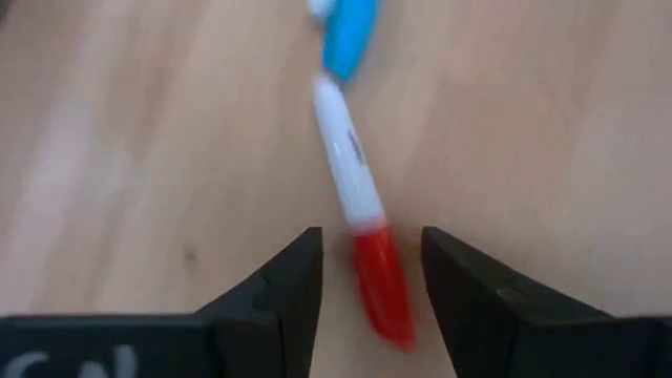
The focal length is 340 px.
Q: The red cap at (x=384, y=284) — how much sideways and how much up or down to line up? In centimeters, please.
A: Right by 0.5 centimetres, down by 0.5 centimetres.
